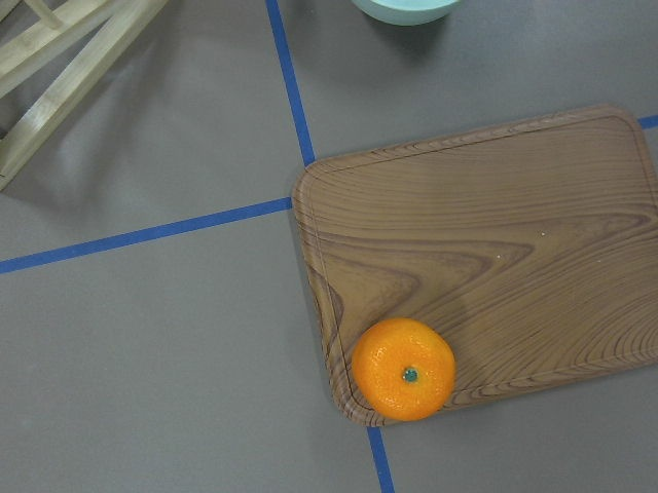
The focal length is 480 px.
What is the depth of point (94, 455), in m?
0.370
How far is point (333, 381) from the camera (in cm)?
37.4
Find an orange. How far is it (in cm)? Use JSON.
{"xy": [403, 364], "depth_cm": 32.6}
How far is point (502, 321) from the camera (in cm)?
38.0
